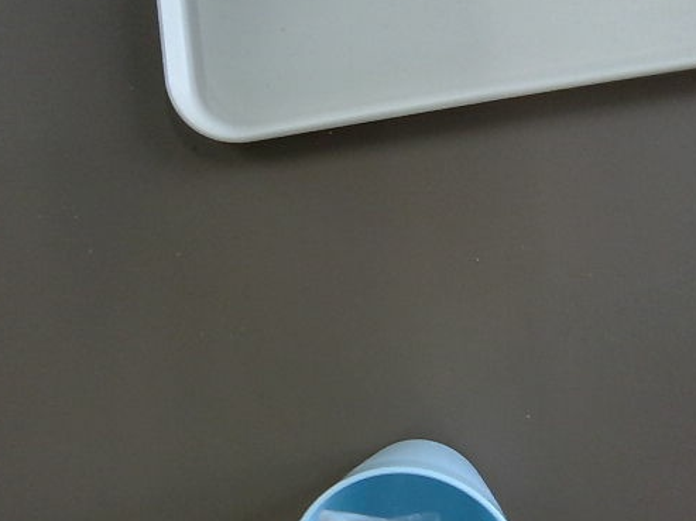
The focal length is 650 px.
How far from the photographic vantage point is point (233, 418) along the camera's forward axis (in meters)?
0.297

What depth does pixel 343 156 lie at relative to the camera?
293mm

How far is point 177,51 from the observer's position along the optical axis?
0.989ft

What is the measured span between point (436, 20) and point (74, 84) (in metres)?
0.177

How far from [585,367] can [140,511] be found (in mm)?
210

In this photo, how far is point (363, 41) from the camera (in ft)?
0.959

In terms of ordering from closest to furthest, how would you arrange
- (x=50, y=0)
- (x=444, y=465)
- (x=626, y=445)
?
(x=444, y=465) → (x=626, y=445) → (x=50, y=0)

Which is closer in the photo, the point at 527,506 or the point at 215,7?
the point at 527,506

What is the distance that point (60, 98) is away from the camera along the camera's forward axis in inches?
12.58

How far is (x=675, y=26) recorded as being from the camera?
0.884ft

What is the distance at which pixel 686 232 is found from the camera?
267 millimetres

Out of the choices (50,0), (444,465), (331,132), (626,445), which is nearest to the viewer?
(444,465)

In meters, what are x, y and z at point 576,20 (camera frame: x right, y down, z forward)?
(0.097, -0.102, 0.276)

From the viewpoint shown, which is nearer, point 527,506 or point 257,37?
point 527,506

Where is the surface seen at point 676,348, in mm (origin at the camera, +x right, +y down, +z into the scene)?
(134, 36, 266)

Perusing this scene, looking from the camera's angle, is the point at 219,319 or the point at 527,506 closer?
the point at 527,506

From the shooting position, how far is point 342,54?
29.4 centimetres

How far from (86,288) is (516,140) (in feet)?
0.690

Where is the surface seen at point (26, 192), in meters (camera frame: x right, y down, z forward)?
(-0.159, -0.033, 0.321)

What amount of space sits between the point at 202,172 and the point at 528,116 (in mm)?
149

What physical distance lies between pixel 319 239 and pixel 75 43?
157 millimetres

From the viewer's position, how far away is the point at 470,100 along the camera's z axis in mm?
276

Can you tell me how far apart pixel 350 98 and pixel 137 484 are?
204mm
